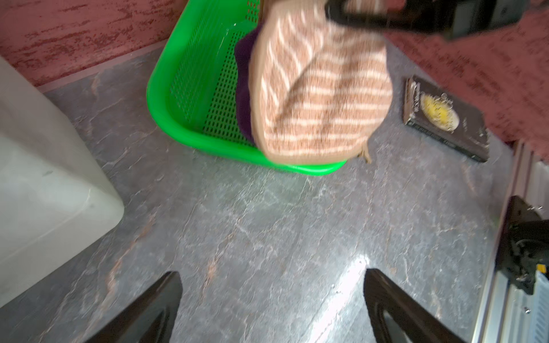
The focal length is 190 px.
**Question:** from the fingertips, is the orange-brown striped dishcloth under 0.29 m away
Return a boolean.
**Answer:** True

